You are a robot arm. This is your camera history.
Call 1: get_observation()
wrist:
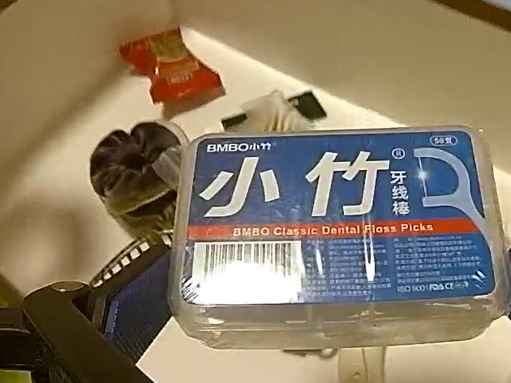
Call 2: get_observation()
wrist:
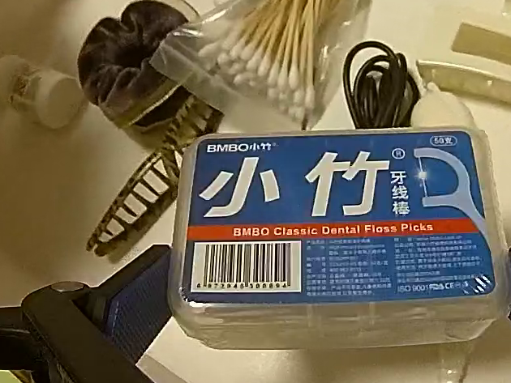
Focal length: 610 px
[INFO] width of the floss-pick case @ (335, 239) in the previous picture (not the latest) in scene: 5.1 cm
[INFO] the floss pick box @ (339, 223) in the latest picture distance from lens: 13.0 cm
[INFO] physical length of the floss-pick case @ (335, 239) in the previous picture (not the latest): 7.3 cm
